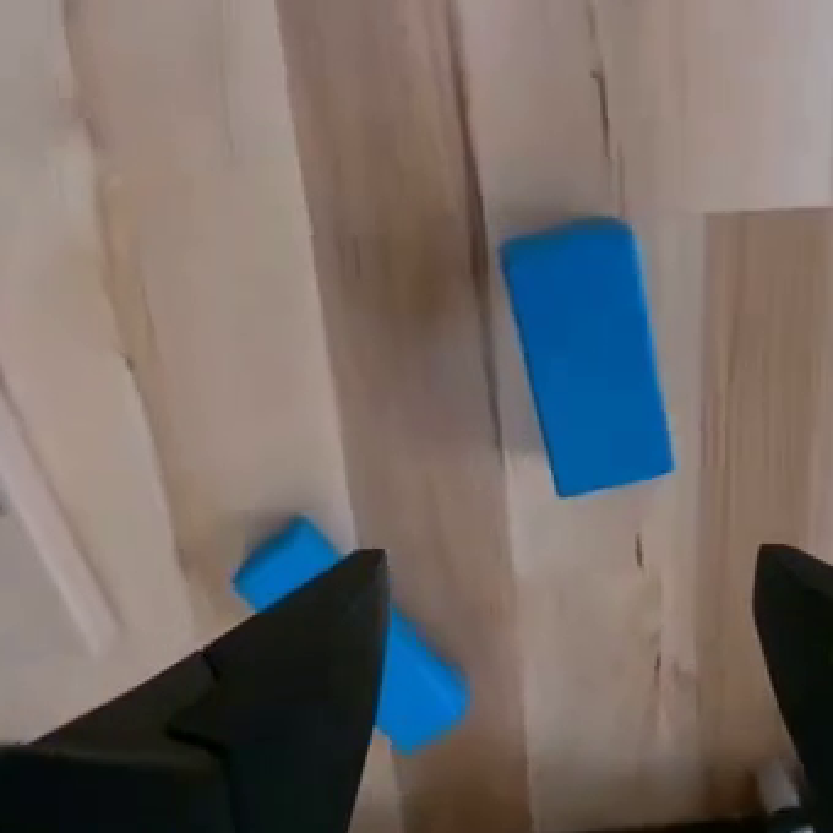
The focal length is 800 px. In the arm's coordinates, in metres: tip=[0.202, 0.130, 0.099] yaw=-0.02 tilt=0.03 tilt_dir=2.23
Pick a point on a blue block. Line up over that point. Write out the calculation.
Blue block: at (581, 361)
Going straight down, the gripper lands at: (557, 406)
Error right in the picture: about 0.006 m
Error up in the picture: about 0.011 m
Picture right, in the arm's axes = (cos(yaw), sin(yaw)) = (cos(-0.02), sin(-0.02)) = (1.000, -0.020)
Picture up, in the arm's axes = (-sin(yaw), cos(yaw)) = (0.020, 1.000)
Move = error right * picture right + error up * picture up = 0.006 * (1.000, -0.020) + 0.011 * (0.020, 1.000) = (0.006, 0.011) m
New position = tip + move = (0.202, 0.130) + (0.006, 0.011) = (0.208, 0.141) m
Distance to move = sqrt(0.006^2 + 0.011^2) = 0.013 m
Lined up before moving (within 0.02 m)? 0.013 < 0.02, so yes
